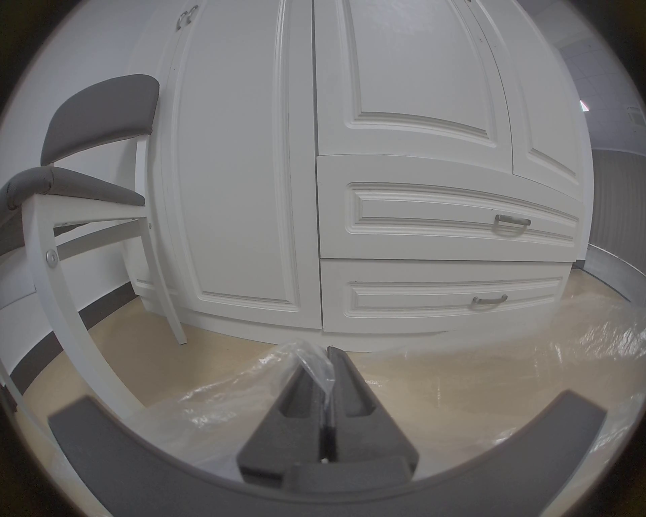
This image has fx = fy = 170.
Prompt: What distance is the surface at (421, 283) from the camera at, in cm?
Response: roughly 32.2 cm

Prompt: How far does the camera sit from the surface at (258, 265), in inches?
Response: roughly 14.0 in

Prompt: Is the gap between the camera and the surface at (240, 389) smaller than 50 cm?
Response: yes

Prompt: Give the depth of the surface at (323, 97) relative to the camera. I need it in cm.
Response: roughly 23.2 cm

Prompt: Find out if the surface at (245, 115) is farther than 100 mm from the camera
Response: yes

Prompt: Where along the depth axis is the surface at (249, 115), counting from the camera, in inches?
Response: roughly 10.0 in

